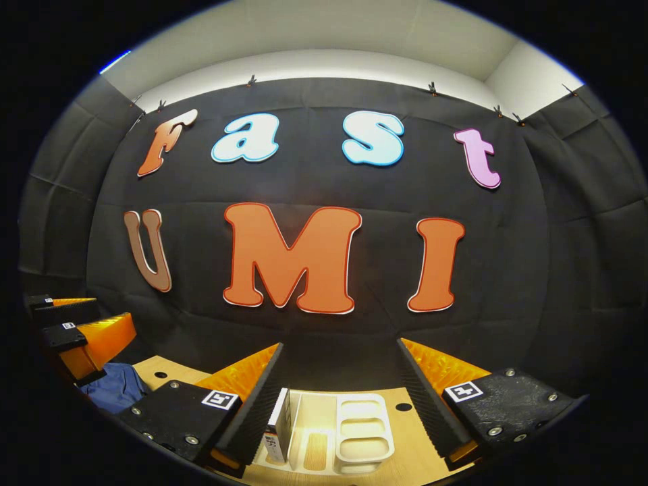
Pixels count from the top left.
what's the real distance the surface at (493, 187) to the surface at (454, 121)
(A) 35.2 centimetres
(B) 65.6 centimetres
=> (A)
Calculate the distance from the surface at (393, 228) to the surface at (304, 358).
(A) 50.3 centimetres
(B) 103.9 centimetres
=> (A)
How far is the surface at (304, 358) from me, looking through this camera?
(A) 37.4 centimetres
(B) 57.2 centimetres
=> (B)
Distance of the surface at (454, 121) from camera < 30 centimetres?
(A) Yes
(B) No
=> (B)
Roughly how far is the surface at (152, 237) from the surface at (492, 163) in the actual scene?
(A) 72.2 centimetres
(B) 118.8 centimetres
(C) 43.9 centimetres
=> (B)
